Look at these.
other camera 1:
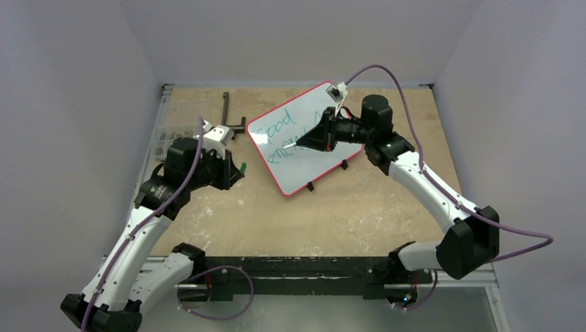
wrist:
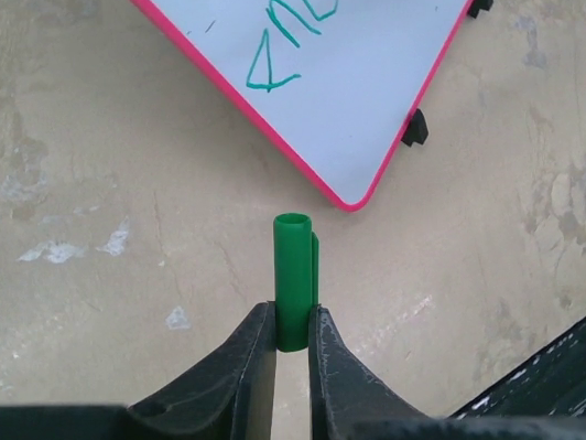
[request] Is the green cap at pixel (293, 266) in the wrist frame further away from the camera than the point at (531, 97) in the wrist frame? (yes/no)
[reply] no
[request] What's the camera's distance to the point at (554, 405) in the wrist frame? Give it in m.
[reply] ~0.408 meters
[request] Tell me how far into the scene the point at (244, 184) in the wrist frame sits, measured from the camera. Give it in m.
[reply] ~0.369 meters
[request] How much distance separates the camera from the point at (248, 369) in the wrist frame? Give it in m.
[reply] ~0.091 meters
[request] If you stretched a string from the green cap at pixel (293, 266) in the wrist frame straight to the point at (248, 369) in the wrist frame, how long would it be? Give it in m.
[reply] ~0.047 meters
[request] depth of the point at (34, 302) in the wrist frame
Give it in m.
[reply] ~0.321 meters
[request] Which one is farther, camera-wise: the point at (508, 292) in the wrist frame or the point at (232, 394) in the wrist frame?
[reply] the point at (508, 292) in the wrist frame
